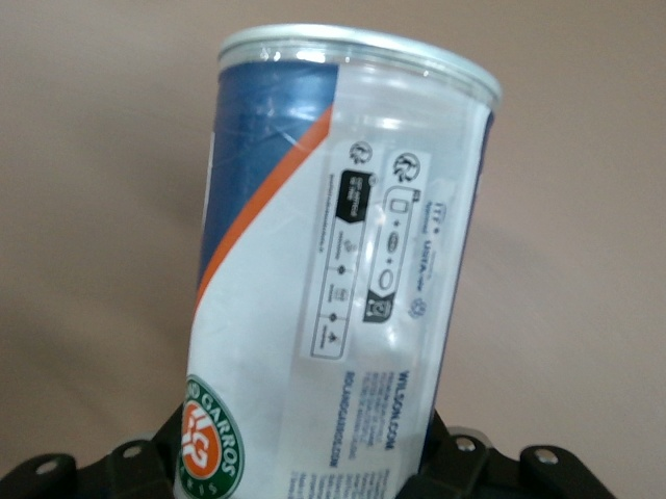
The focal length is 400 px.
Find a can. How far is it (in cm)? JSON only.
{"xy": [350, 134], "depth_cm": 8.5}
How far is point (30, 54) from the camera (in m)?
0.230
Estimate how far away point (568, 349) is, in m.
0.236
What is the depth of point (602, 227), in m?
0.229
